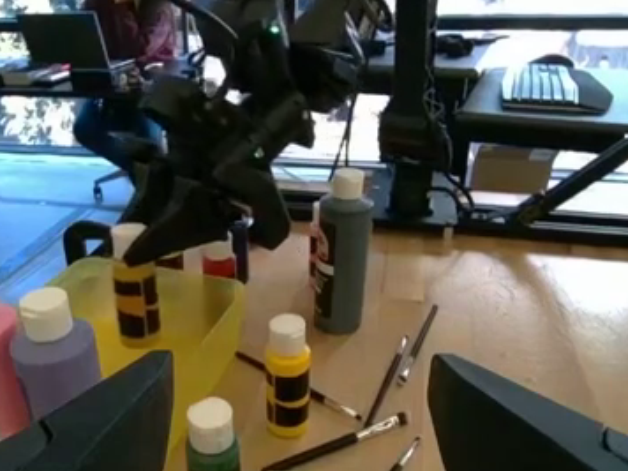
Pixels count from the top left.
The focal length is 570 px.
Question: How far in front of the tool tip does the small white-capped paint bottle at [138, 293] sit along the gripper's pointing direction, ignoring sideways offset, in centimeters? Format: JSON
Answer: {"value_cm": 31.7}

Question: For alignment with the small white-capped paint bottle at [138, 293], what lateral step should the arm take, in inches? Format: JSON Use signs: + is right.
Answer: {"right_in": -3.8}

